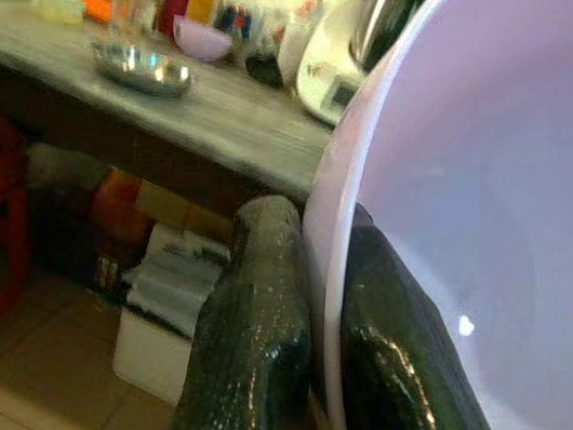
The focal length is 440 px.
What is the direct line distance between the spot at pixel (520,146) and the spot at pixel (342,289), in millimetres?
approx 86 millimetres
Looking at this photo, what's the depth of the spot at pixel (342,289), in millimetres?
Somewhere near 64 millimetres.
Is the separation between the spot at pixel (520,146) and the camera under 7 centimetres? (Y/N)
N
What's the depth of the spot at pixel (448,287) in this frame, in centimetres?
Approximately 12.5 centimetres.
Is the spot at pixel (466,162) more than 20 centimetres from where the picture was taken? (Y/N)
N
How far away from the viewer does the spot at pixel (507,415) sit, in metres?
Somewhere near 0.126 metres.
